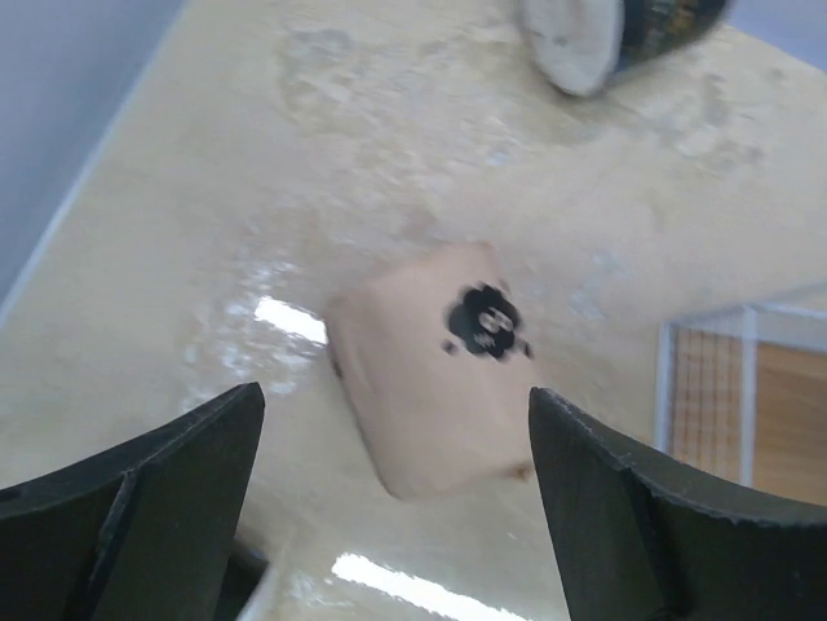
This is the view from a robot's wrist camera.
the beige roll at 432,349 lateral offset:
14 mm right.
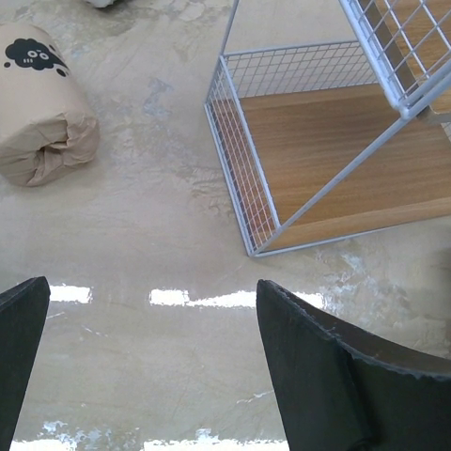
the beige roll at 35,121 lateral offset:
104 mm left.
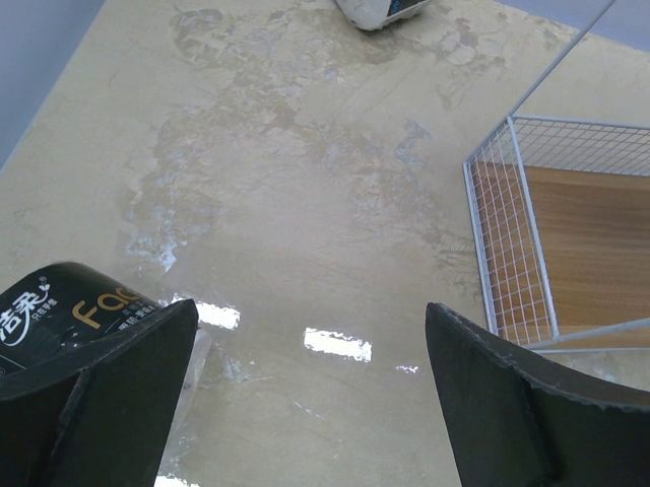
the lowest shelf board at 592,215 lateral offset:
285 mm right.
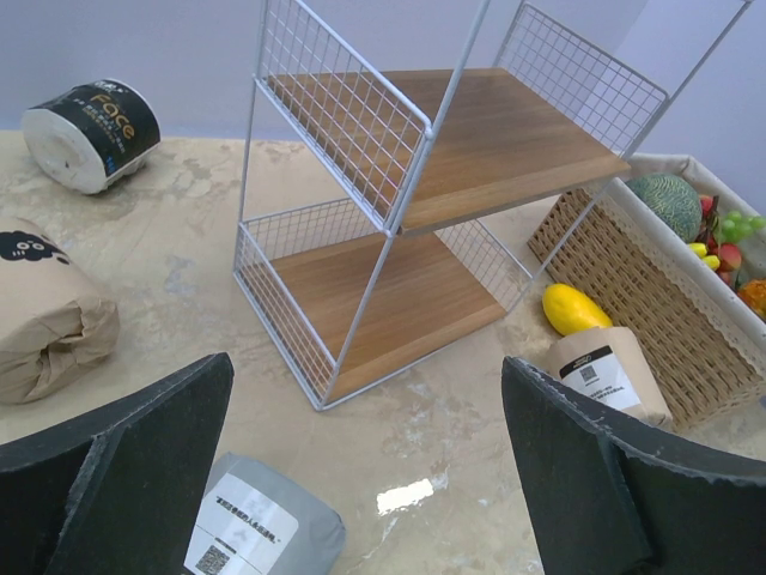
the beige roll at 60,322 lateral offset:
241 mm left.
